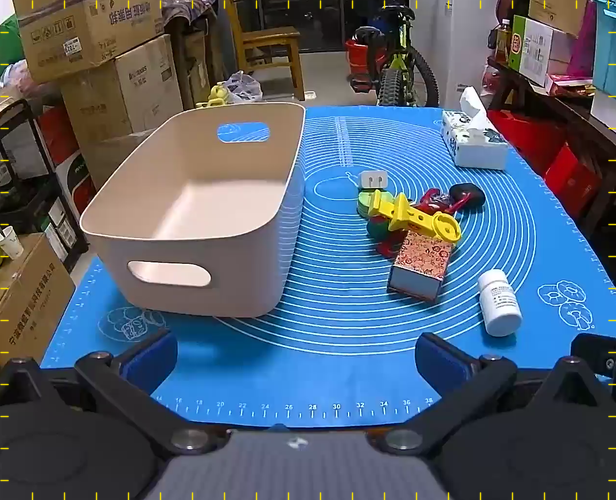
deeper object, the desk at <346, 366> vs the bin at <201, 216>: The bin.
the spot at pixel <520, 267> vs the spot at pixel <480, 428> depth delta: 32 centimetres.
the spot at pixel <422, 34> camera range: 160 centimetres.
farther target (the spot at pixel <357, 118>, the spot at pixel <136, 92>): The spot at pixel <136, 92>.
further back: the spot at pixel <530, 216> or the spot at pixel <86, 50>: The spot at pixel <86, 50>.
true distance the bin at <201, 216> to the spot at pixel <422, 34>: 173 centimetres.
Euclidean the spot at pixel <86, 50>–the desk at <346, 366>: 97 centimetres.
